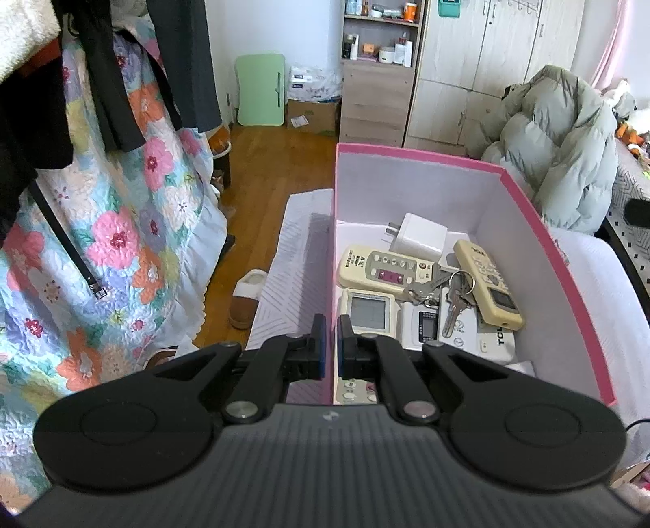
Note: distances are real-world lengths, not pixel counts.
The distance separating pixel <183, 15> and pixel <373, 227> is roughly 0.689 meters.
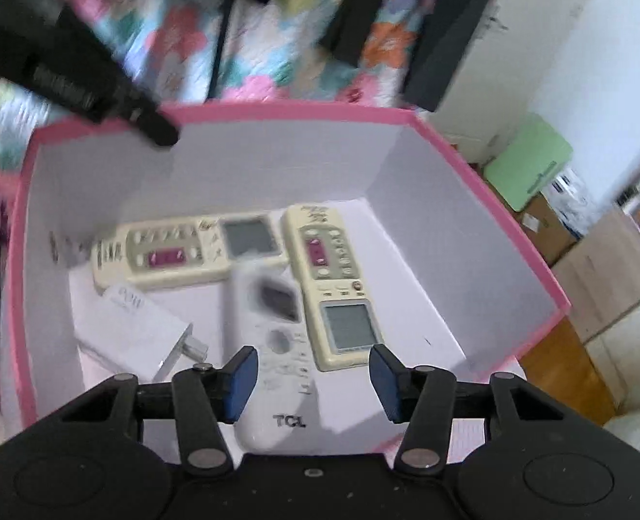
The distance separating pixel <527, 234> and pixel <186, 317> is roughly 2.174 meters.
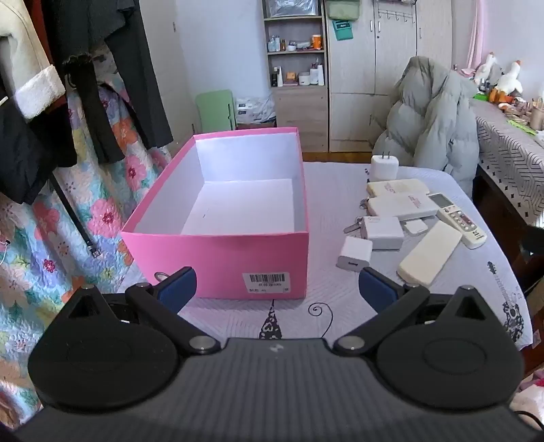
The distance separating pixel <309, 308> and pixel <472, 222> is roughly 0.325 meters.
